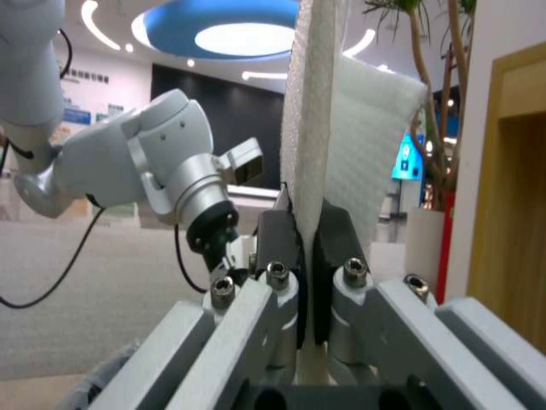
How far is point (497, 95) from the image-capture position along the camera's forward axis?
593 mm

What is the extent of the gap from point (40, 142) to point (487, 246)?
36.02 inches

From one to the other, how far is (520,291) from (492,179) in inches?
10.41

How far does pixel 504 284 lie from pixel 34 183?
40.50 inches

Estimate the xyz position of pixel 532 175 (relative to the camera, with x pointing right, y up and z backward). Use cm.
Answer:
(64.0, 5.3, -67.8)

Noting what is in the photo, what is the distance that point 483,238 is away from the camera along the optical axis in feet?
2.12

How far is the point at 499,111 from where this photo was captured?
590 millimetres

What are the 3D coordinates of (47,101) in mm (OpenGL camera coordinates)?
(-331, 113, -402)

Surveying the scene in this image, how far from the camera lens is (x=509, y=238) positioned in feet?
2.23

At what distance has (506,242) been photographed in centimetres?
67.6

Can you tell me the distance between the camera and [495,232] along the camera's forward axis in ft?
2.16

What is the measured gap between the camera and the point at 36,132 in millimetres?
415

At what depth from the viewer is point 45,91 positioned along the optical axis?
39.5 centimetres

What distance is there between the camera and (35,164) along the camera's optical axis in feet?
1.50

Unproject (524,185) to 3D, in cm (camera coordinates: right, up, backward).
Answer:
(61.7, 3.3, -67.4)
